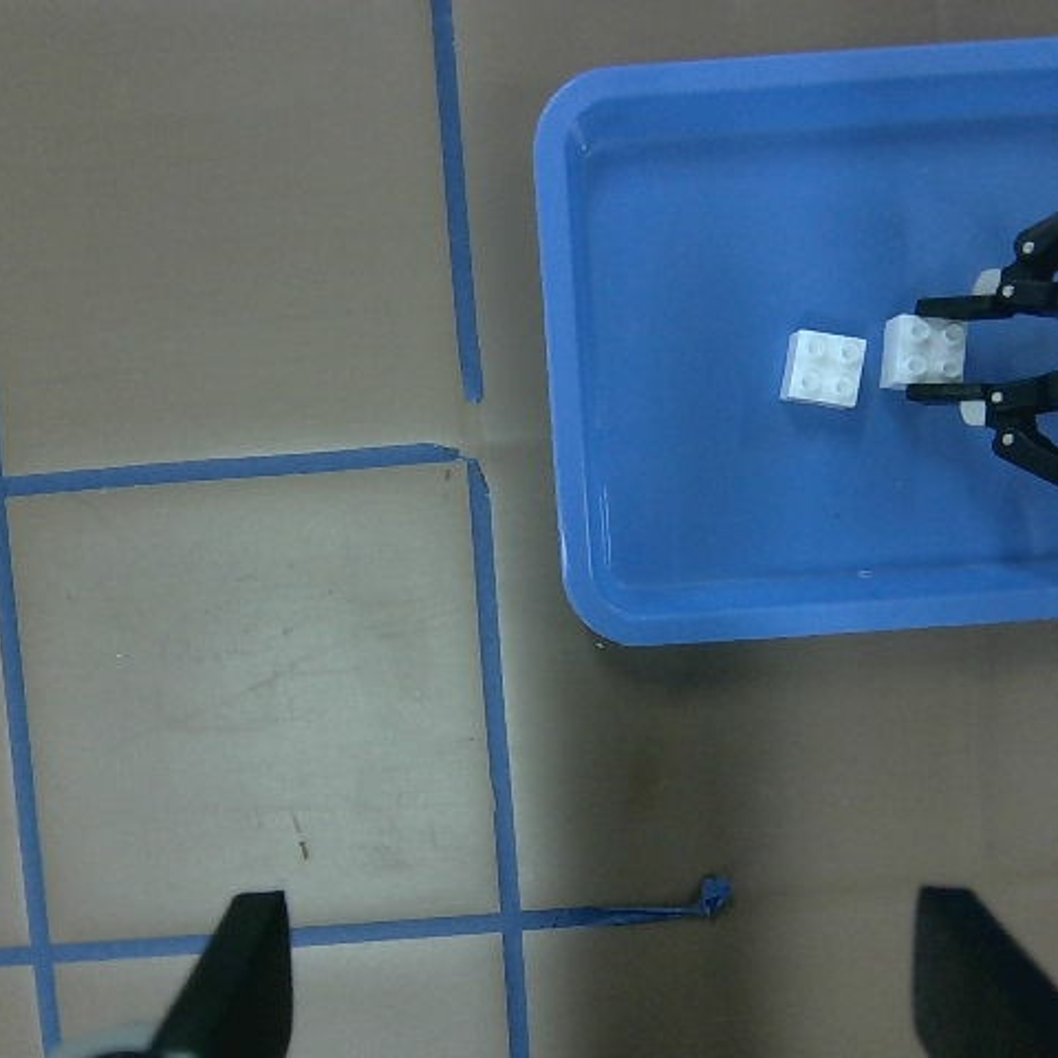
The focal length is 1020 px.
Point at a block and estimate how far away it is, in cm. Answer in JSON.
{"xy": [823, 364], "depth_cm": 47.9}
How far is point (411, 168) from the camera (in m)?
0.498
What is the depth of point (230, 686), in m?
0.514
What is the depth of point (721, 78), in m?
0.464
